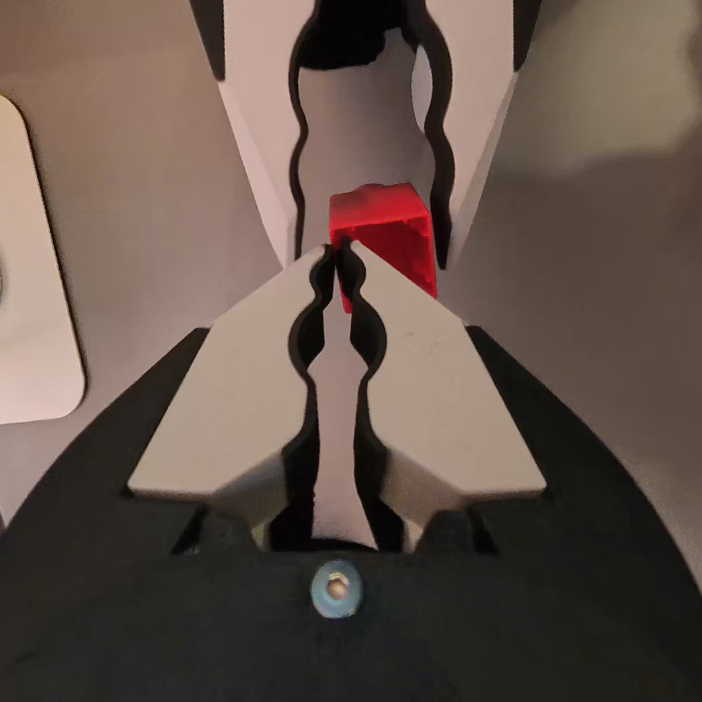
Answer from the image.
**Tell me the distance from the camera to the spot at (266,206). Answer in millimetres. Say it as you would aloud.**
One hundred thirty-three millimetres

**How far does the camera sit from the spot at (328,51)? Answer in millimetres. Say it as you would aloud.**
One hundred fifty-one millimetres

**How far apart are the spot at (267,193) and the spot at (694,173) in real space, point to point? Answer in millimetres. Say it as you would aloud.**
Two hundred thirty-five millimetres

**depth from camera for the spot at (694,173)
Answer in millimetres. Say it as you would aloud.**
Two hundred twenty-two millimetres

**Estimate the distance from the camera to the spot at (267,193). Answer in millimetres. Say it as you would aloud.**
One hundred twenty-eight millimetres

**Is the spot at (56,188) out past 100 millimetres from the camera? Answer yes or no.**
Yes

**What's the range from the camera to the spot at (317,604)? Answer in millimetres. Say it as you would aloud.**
Fifty-four millimetres

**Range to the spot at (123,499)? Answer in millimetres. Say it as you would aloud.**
Sixty-five millimetres

